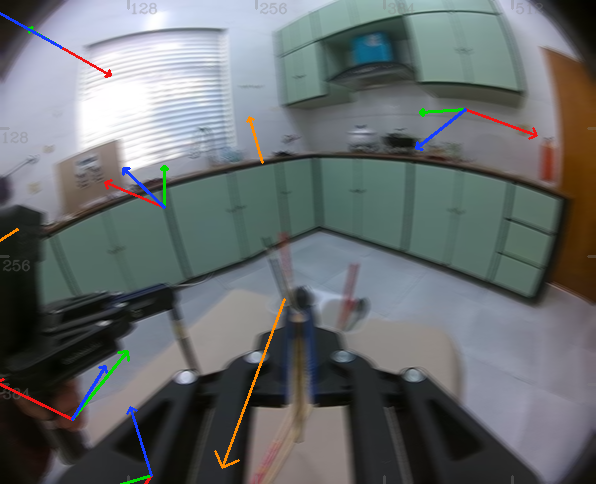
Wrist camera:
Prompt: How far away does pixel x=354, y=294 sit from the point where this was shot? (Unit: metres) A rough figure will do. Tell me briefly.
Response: It's 1.3 m away.

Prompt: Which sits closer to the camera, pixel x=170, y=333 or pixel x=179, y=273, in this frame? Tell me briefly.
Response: Looks like pixel x=170, y=333.

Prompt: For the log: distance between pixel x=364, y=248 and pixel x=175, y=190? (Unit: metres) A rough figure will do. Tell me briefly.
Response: Around 1.5 m.

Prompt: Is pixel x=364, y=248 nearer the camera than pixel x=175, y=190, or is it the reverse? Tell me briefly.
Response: Should be pixel x=175, y=190.

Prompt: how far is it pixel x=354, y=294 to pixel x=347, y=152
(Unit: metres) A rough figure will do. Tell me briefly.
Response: I'd say 1.2 m.

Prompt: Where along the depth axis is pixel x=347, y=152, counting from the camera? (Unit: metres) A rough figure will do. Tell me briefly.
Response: Somewhere near 1.8 m.

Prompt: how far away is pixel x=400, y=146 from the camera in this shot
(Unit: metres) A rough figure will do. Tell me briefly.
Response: It's roughly 1.6 m from the lens.

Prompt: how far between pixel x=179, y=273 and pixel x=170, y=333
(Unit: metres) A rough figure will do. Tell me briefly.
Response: They're about 0.5 m apart.

